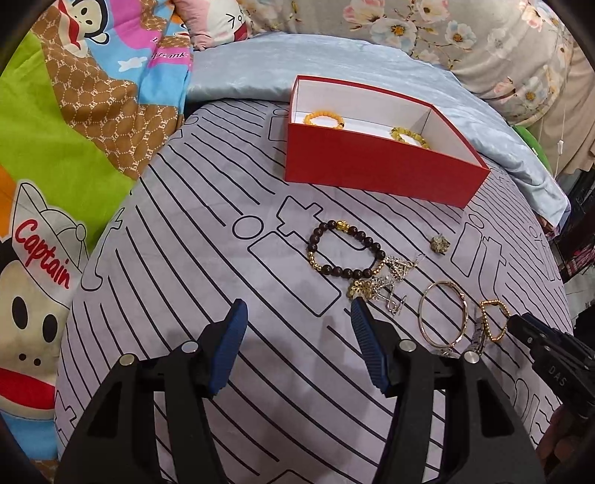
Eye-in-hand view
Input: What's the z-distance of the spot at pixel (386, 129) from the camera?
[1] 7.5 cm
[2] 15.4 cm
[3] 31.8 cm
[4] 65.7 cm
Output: [3] 31.8 cm
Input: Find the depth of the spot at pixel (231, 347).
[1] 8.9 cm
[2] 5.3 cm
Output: [1] 8.9 cm
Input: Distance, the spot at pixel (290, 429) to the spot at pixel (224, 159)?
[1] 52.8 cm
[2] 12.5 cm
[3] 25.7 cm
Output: [3] 25.7 cm
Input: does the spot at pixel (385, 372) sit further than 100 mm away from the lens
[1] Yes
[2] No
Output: [2] No
